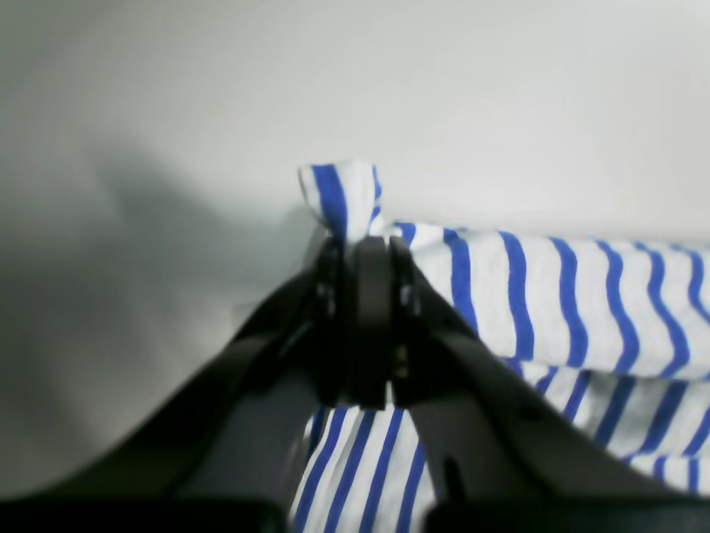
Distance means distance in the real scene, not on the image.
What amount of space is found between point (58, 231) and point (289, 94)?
158 mm

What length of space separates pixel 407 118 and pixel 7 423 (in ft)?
0.921

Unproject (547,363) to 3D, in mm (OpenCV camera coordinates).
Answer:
(96, 48, 199)

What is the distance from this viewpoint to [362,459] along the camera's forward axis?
0.624 feet

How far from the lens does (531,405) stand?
63 mm

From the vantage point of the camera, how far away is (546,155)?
227 mm

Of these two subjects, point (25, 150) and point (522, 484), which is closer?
point (522, 484)

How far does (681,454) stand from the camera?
7.74 inches

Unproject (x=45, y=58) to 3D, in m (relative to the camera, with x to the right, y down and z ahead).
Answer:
(-0.196, -0.132, 0.254)

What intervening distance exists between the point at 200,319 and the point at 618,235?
9.23 inches

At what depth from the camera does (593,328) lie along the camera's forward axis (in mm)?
202

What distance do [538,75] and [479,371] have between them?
9.01 inches

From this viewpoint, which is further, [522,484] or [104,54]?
[104,54]

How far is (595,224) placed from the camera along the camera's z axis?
21.9 cm

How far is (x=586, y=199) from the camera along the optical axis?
222 mm

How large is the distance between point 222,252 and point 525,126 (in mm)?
188

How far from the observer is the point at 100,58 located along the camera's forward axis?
0.835 feet

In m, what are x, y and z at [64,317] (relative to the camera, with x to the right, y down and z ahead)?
(-0.164, 0.029, 0.227)

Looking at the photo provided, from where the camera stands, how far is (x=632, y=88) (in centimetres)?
23.4

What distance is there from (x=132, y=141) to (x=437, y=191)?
0.184m
